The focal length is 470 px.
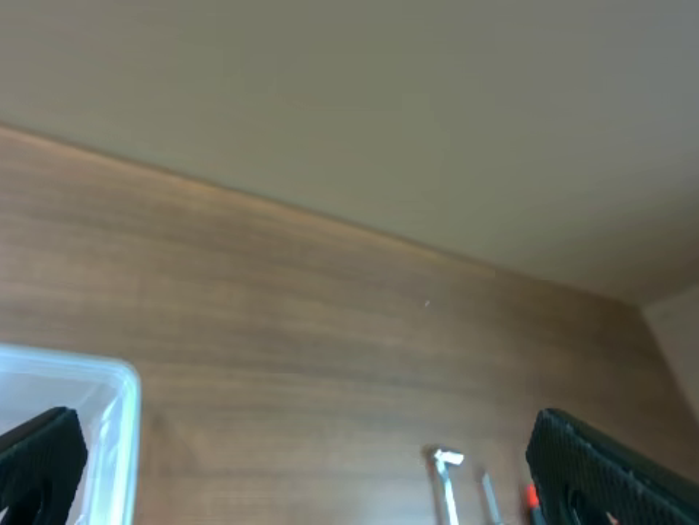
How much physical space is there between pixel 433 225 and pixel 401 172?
4.97 inches

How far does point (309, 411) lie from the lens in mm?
477

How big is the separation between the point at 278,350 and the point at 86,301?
194 mm

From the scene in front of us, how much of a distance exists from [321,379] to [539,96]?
39.1cm

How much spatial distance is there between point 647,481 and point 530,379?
2.237 feet

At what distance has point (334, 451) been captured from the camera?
1.541 feet

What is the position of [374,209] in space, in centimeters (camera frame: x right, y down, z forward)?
(3.3, -7.3, 65.7)

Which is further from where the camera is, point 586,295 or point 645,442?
point 586,295

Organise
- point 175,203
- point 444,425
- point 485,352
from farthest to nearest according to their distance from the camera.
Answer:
point 485,352 > point 444,425 > point 175,203

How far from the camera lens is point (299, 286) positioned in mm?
558

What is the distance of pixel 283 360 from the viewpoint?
1.617 ft

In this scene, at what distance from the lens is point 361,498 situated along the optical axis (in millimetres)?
460

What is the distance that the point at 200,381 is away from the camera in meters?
0.432

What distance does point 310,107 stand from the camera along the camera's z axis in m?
0.507

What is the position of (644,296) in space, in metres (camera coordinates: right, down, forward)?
(0.579, 0.068, 0.979)

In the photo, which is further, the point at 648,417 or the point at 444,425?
the point at 648,417

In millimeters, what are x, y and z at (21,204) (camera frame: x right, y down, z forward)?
(-314, -55, 424)

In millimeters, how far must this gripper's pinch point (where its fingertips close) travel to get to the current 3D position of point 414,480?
459

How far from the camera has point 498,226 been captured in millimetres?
727

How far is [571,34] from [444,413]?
42.8 centimetres

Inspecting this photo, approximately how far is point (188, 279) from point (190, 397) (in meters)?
0.125

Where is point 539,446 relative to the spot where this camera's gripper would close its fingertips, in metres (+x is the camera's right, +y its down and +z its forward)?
(0.046, 0.002, 0.001)

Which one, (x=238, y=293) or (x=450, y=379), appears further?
(x=450, y=379)

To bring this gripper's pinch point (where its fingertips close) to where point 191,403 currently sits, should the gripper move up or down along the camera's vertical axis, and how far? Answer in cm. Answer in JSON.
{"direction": "down", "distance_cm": 9.3}

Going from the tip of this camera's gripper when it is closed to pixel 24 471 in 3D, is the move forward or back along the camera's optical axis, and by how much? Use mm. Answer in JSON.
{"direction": "back", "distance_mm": 23}

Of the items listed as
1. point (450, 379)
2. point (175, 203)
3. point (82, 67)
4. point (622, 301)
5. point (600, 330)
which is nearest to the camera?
point (82, 67)

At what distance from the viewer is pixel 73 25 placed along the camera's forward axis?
0.400 m
